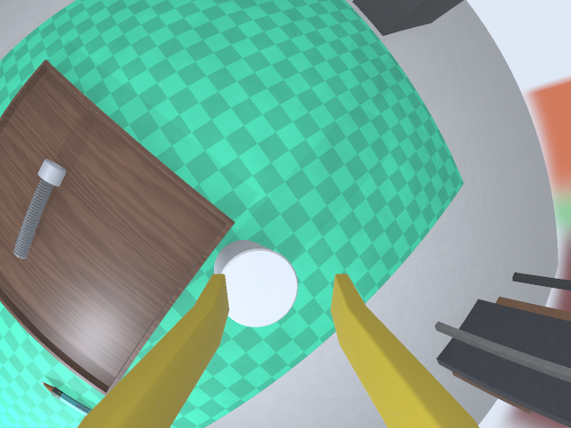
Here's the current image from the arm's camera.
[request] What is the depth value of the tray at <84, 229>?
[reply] 169 mm
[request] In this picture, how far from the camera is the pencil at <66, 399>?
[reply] 141 mm
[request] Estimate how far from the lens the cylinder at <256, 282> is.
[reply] 151 mm
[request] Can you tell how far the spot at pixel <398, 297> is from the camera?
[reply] 1297 mm
